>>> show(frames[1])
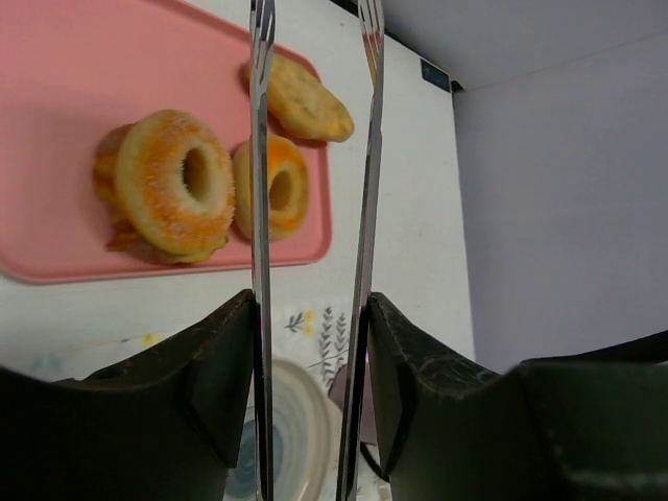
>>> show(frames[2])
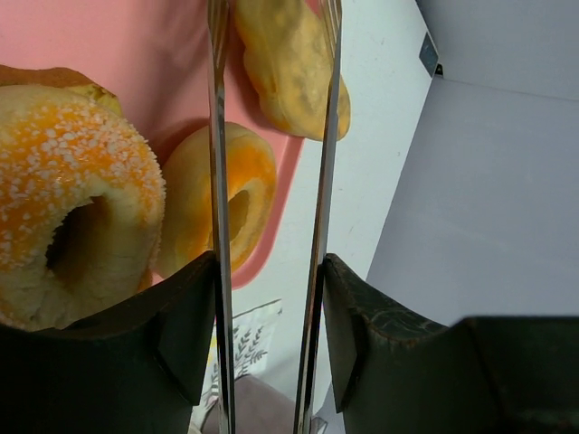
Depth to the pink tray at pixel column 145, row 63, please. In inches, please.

Roughly 6.6 inches.

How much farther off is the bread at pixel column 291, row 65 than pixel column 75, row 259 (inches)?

Roughly 3.1 inches.

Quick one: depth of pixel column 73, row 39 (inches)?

Roughly 5.5 inches.

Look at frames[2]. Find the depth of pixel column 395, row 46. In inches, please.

Roughly 16.1 inches.

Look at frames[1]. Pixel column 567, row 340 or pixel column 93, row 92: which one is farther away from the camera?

Pixel column 567, row 340.

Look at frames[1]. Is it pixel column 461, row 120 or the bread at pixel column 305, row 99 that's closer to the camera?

The bread at pixel column 305, row 99.

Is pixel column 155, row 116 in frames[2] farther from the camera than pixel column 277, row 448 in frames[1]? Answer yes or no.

No.

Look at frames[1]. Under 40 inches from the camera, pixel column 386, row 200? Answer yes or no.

Yes.

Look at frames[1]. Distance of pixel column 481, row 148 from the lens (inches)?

Roughly 31.0 inches.

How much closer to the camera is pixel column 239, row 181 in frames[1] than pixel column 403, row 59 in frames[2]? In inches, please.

4.1 inches.

